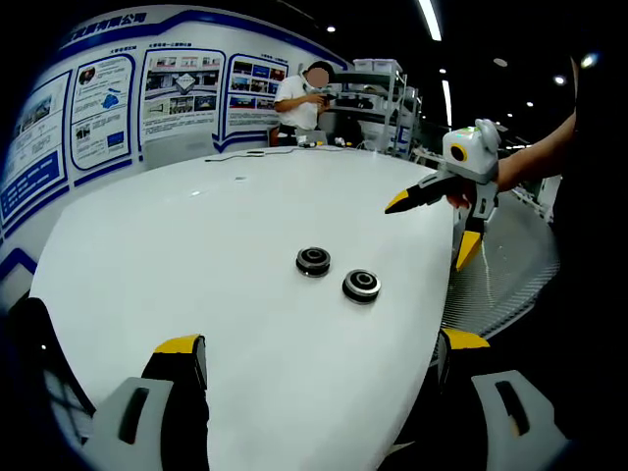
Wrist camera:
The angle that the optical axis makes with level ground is 30 degrees.
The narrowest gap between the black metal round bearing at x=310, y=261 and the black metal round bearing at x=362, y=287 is 2.8 cm.
